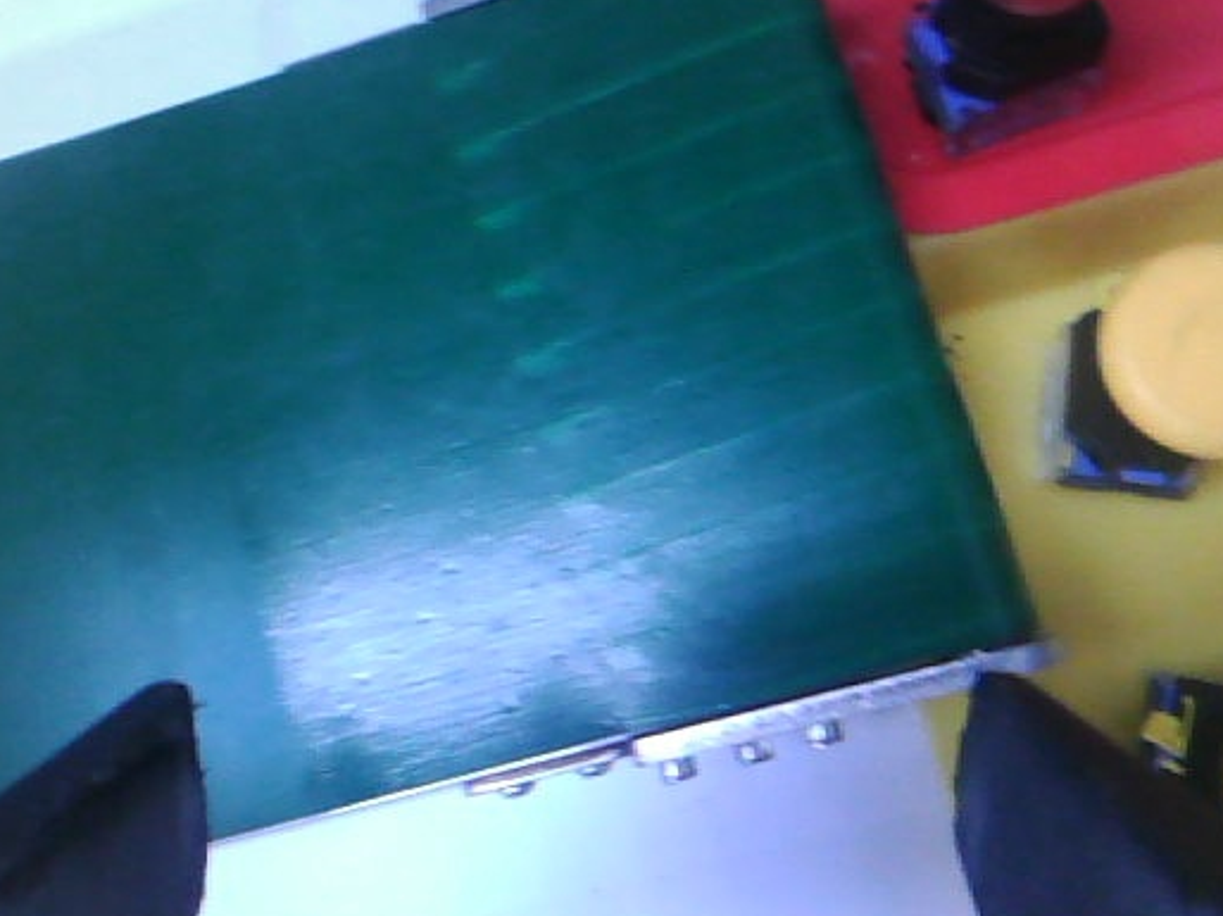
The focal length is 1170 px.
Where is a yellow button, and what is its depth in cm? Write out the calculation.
Location: (1214, 334)
Edges: (1217, 243), (1217, 458)
Size in the image = 458 − 243 = 215 px
Real size ≈ 3.8 cm
Distance = focal length × real size ÷ size in the image = 1170 × 3.8 ÷ 215 = 20.7 cm
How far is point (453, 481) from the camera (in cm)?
22.9
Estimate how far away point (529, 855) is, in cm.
28.5
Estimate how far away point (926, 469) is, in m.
0.217
